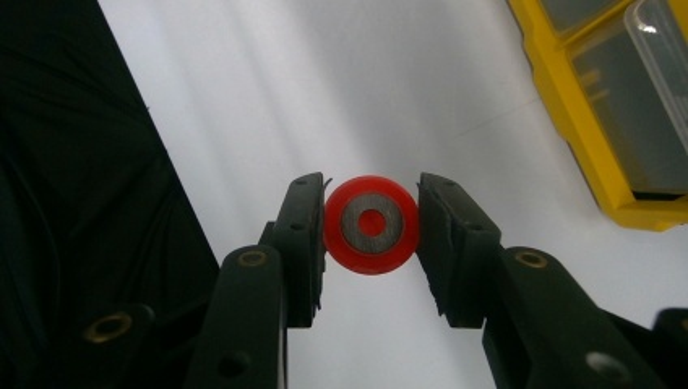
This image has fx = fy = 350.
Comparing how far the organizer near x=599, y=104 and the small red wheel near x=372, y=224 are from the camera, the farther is the organizer.
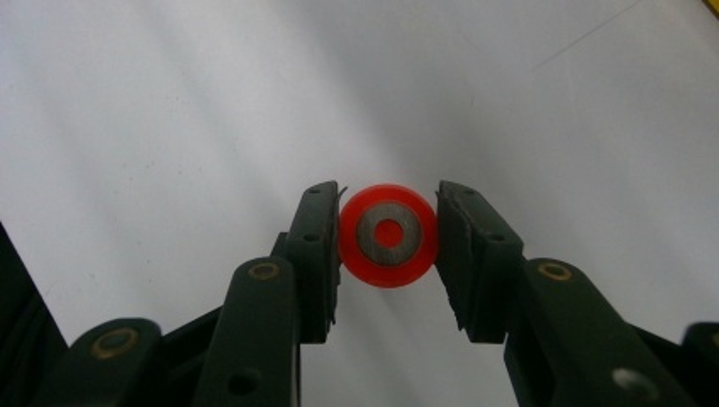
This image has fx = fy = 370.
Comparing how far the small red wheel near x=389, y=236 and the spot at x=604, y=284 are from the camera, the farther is the spot at x=604, y=284.
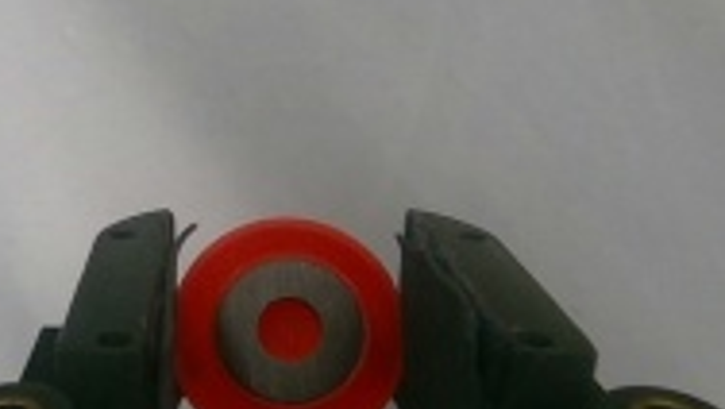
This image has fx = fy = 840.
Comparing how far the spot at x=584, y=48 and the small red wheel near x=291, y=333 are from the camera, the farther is the spot at x=584, y=48.
